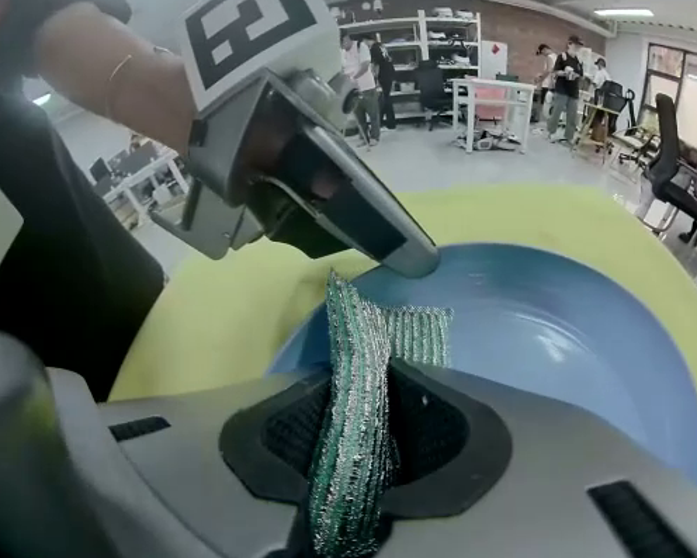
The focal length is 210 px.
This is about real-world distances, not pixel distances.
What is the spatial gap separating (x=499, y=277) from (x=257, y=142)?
0.533ft

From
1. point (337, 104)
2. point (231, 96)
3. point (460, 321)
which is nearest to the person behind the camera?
point (231, 96)

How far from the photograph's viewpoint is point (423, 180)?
5.855ft

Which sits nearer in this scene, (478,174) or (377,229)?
(377,229)

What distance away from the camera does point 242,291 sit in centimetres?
20.7

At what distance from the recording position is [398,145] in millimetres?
2422

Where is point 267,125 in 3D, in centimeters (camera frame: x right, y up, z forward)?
(-3.7, 6.5, 7.6)

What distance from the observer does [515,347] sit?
0.115 meters

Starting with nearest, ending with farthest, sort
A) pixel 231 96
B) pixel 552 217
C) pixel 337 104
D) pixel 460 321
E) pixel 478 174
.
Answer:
1. pixel 231 96
2. pixel 337 104
3. pixel 460 321
4. pixel 552 217
5. pixel 478 174

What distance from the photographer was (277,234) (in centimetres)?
15.3

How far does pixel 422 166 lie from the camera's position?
1.961 meters

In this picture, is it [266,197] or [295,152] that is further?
[266,197]

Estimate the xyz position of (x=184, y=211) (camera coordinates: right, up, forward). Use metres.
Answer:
(-0.104, 0.040, 0.113)

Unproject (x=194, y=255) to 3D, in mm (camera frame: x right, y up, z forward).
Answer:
(-222, 30, 272)

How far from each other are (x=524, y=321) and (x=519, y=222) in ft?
0.421

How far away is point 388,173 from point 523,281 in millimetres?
2187

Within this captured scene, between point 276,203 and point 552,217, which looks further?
point 552,217

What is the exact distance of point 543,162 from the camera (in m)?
1.599

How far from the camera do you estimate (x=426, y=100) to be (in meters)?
2.594

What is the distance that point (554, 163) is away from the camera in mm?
1548

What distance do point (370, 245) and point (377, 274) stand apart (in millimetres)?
29

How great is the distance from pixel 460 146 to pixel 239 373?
2973mm

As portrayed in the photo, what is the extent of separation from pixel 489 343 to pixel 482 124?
11.710 feet
